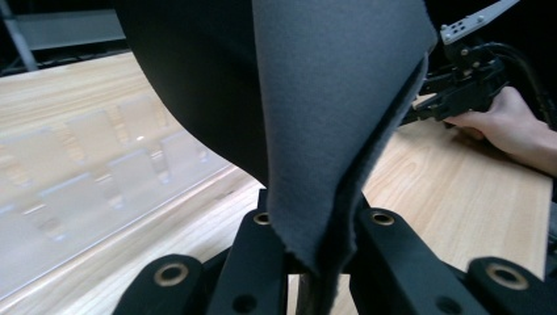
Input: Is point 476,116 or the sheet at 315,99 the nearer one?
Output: The sheet at 315,99
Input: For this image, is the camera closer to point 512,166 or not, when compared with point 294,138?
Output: No
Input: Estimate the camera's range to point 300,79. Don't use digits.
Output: Six centimetres
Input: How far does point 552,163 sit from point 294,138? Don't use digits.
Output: Forty-four centimetres
